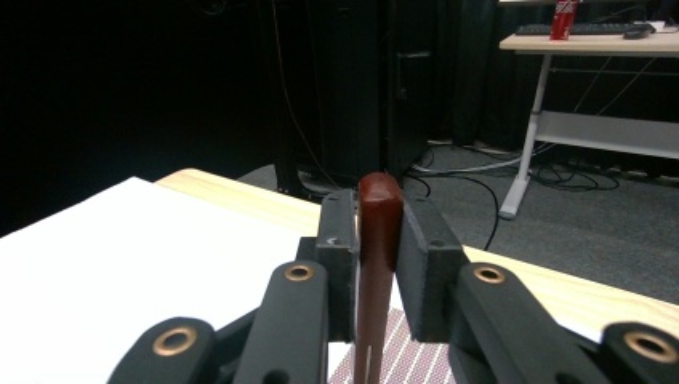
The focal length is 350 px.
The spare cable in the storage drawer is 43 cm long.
**Question:** How far into the scene is pixel x=301, y=164, counting from the camera? (Unit: inches) A rough figure will do.
**Answer:** 68 in

**Question:** How much more distant from the viewpoint is pixel x=221, y=200 than pixel x=404, y=336? (Unit: inches) A rough figure will do.
**Answer:** 10 in

**Question:** Tell me how far into the scene pixel x=39, y=266 sits, measured from the camera. (Unit: inches) A rough figure will do.
**Answer:** 16 in

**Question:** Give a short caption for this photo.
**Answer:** Gripper holding a brown handle over a table

**Question:** depth from camera for the brown-handled utensil near x=377, y=216
(Unit: inches) A rough figure will do.
**Answer:** 4 in

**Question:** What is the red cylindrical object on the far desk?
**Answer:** a drink can

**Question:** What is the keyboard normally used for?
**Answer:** typing on a computer

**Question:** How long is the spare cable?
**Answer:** 43 cm

